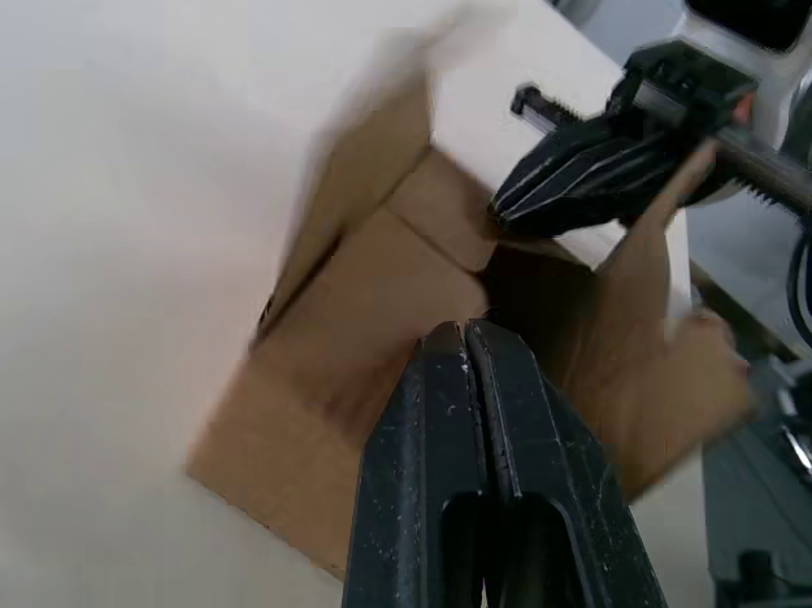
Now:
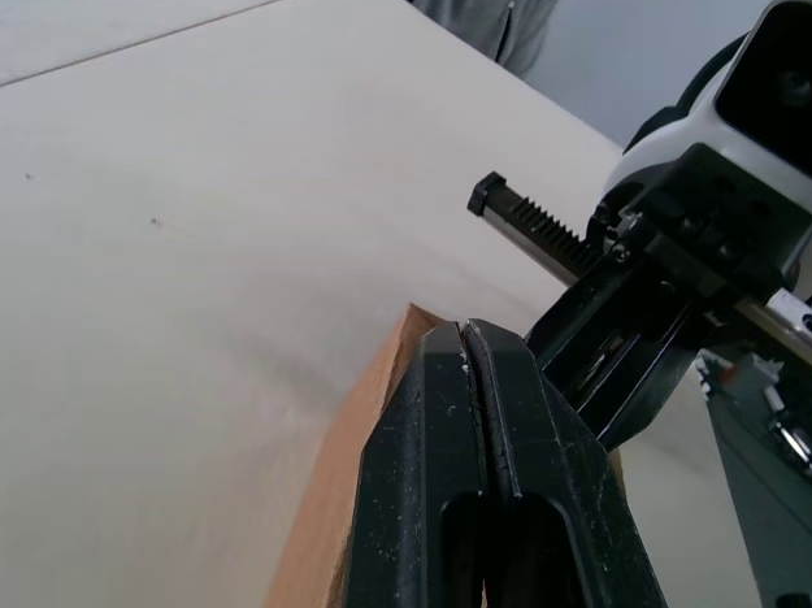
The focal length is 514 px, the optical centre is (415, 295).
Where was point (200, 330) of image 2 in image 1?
[235, 170]
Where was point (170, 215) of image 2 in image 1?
[220, 74]
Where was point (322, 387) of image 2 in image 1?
hidden
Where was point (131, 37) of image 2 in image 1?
out of view
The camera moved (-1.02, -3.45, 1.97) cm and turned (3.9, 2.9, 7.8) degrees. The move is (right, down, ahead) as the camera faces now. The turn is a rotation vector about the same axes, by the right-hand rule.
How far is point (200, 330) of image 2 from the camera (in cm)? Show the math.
In image 1: (235, 170)
Lens distortion: small
With the camera's turn undone = (235, 170) rotated by (-3.9, -2.9, -7.8) degrees = (195, 232)
Shift in y = 232 - 330 = -98 px
Pixels from centre = 232 - 295 = -63 px
Depth = (focal length * move down - pixels from centre * move ahead) / shift = (514 * (-3.45) - (-63) * 1.97) / (-98) = (-1773.3 - (-124.11)) / (-98) = -1649.19 / (-98) = 16.8 cm
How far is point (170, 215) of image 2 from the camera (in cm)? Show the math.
In image 1: (220, 74)
Lens distortion: small
With the camera's turn undone = (220, 74) rotated by (-3.9, -2.9, -7.8) degrees = (169, 140)
Shift in y = 140 - 215 = -75 px
Pixels from centre = 140 - 295 = -155 px
Depth = (focal length * move down - pixels from centre * move ahead) / shift = (514 * (-3.45) - (-155) * 1.97) / (-75) = (-1773.3 - (-305.35)) / (-75) = -1467.95 / (-75) = 19.6 cm
